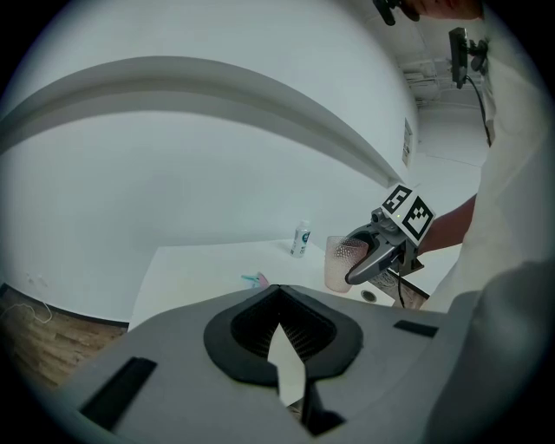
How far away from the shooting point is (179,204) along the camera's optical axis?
0.489 m

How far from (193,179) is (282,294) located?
1.930 feet

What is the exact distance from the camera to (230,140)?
0.505 m

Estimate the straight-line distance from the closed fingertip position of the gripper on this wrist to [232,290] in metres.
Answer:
0.329

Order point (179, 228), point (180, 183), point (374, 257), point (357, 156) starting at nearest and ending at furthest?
point (374, 257) < point (180, 183) < point (179, 228) < point (357, 156)

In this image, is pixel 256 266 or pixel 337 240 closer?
pixel 337 240

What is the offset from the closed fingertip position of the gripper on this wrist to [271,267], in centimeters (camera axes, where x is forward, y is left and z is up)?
(39.4, 3.7, -13.0)

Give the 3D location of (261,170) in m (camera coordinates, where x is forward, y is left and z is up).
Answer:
(0.618, 0.088, 0.253)

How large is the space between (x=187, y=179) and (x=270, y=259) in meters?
0.496

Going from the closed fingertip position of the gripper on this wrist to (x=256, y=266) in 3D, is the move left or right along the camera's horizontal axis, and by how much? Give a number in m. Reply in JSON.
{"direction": "left", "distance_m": 0.098}

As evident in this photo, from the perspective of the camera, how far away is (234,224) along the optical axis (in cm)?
64.1

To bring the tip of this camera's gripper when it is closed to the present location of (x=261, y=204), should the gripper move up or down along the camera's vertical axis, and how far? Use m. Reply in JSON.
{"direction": "up", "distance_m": 0.144}

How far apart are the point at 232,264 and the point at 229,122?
0.602 meters

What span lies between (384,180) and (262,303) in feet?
6.013

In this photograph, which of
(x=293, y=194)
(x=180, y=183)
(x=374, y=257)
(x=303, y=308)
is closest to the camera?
(x=303, y=308)

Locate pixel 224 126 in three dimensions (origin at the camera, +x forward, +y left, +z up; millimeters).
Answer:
(472, 240, 416)

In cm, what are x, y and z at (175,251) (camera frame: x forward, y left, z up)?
(45.3, 43.0, -12.7)

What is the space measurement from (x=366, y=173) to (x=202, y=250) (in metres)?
1.384

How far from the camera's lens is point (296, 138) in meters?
0.643

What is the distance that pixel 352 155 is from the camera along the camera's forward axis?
890mm

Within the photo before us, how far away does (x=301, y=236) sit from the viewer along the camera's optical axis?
57.5 cm

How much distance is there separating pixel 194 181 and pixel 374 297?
87.9cm

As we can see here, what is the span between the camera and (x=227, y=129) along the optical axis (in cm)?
48.4

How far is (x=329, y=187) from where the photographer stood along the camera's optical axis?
2.868ft

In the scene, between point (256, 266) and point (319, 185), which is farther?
point (319, 185)

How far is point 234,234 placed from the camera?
65.8 centimetres

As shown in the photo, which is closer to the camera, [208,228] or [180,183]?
[180,183]
